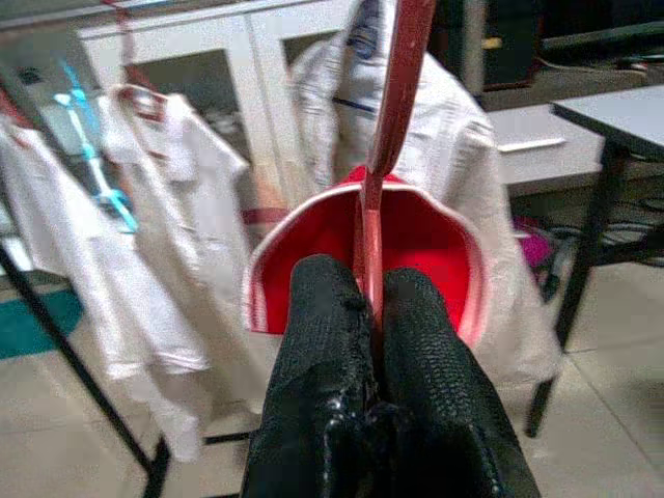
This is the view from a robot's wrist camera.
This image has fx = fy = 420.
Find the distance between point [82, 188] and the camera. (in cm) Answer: about 45.4 cm
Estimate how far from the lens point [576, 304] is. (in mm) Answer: about 646 mm
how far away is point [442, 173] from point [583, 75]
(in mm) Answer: about 758 mm
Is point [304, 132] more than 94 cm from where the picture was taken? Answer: no
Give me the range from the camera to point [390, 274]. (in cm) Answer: about 9.0 cm
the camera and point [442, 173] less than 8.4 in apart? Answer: no
